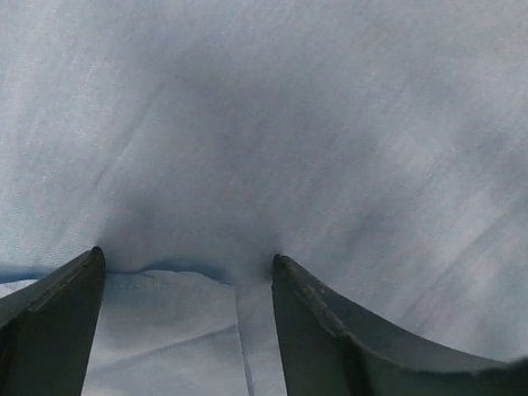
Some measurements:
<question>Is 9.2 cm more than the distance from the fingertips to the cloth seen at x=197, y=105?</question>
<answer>yes</answer>
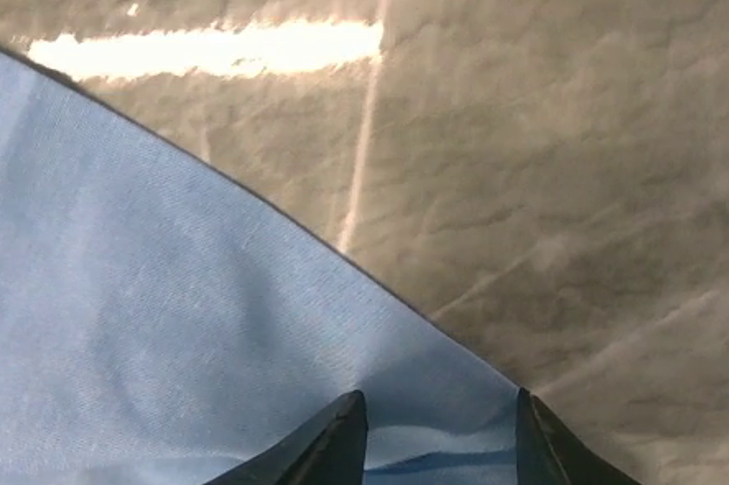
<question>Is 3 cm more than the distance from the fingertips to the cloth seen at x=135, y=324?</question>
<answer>no</answer>
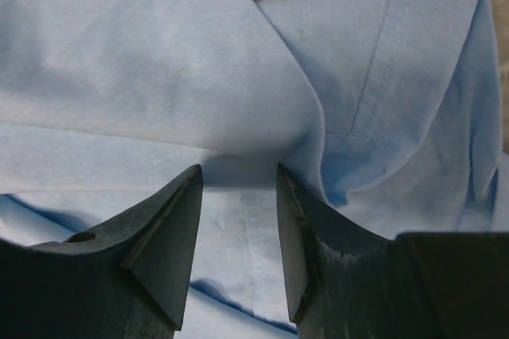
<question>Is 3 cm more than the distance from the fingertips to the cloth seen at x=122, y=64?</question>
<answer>no</answer>
